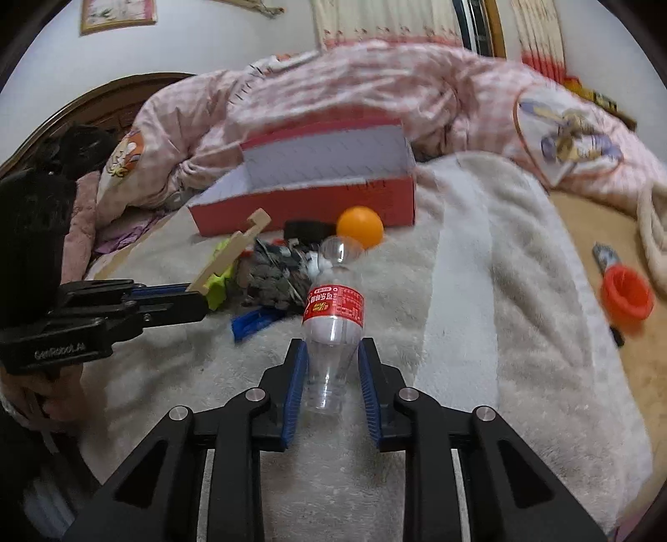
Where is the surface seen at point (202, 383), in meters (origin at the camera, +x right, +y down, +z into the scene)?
(-0.083, 0.065, 0.136)

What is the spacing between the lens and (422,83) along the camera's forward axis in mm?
334

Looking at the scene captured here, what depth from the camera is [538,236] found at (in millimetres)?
188

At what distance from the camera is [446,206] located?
0.263m

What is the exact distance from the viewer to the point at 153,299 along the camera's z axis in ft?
0.405

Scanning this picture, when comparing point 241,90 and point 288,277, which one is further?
point 241,90

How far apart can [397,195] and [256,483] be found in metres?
0.237

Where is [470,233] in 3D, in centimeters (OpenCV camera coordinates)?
(11.9, -4.1, 19.8)

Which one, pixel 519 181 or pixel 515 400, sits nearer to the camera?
pixel 515 400

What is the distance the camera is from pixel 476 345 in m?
0.131

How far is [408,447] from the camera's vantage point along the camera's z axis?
0.063 m

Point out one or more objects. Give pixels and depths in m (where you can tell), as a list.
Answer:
- grey towel (480, 292): 0.160 m
- red cup (628, 298)
- clear plastic bottle (334, 309)

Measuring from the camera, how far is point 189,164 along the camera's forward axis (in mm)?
461

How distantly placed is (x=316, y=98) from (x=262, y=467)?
45.5 centimetres

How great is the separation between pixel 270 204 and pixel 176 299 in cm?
16.2

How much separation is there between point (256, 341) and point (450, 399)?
112 mm

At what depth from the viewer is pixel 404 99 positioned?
33.1 cm

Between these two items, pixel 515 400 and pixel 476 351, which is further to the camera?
pixel 476 351
